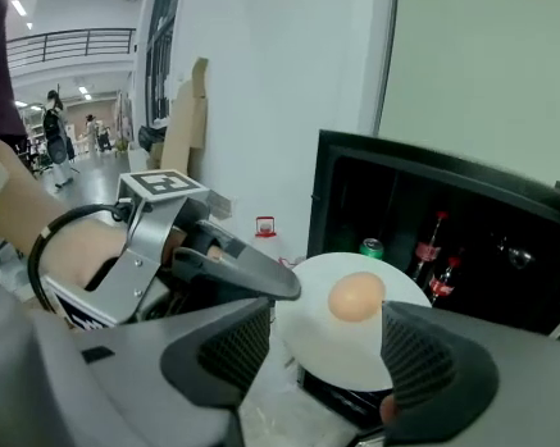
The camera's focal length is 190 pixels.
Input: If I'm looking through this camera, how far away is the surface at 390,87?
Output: About 61.3 centimeters.
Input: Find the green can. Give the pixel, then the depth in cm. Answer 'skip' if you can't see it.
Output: 372,250, 43.3 centimeters
